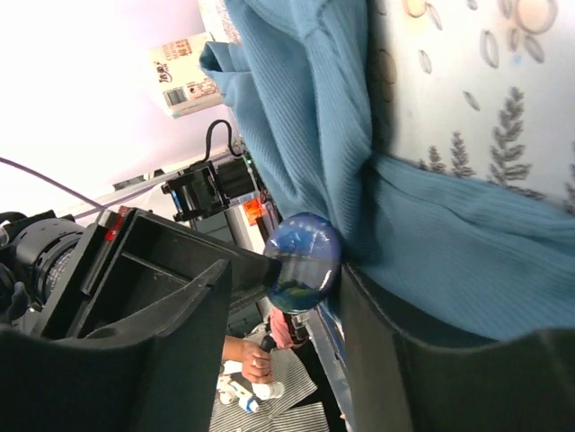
[request] Please report the distance between the lens and point (x=305, y=290).
(A) 1.7 inches
(B) 5.8 inches
(C) 3.1 inches
(D) 0.9 inches
[reply] (B)
[request] which one closer to camera, point (x=142, y=330) or point (x=74, y=337)?
(A) point (x=142, y=330)
(B) point (x=74, y=337)
[reply] (A)
[request] i need the depth for point (x=403, y=97)
(A) 4.1 inches
(B) 2.6 inches
[reply] (A)
[request] Point (x=366, y=414) is how far from the camera?
(A) 1.8 inches
(B) 3.7 inches
[reply] (B)
[request] Estimate the true distance between point (x=142, y=330) and point (x=403, y=97).
(A) 3.7 inches
(B) 6.4 inches
[reply] (A)
